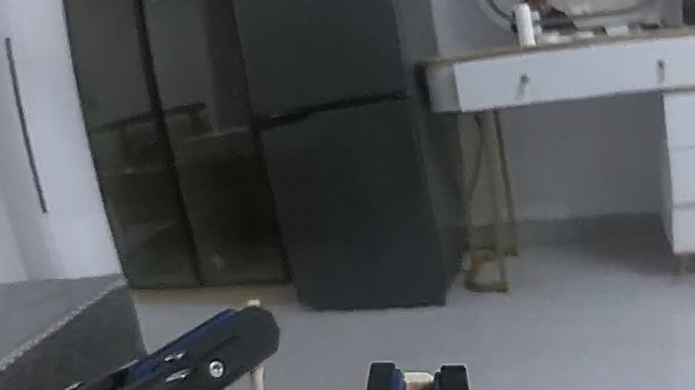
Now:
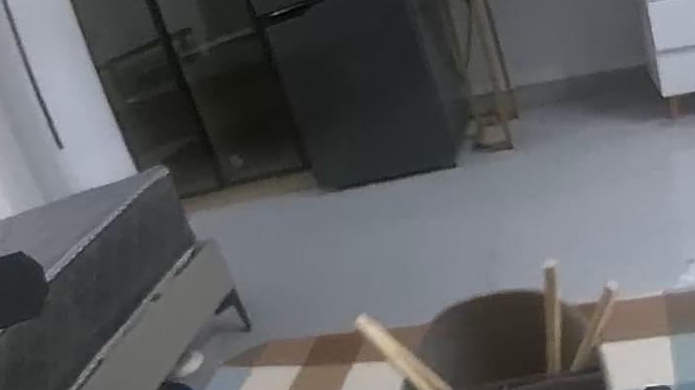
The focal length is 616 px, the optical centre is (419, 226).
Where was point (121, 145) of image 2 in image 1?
[103, 220]
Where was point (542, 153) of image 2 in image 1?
[537, 301]
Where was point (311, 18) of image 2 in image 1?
[309, 125]
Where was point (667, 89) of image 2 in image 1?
[679, 246]
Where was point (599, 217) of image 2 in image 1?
[588, 388]
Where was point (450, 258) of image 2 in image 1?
out of view
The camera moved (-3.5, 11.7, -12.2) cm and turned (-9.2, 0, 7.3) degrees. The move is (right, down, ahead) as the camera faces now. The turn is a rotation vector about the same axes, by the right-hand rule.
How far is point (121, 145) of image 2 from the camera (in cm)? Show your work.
Match in image 1: (103, 220)
Lens distortion: too large to triangulate
Depth ≈ 230.8 cm
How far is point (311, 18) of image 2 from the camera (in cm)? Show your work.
Match in image 1: (309, 125)
Lens distortion: too large to triangulate
Depth ≈ 179.1 cm
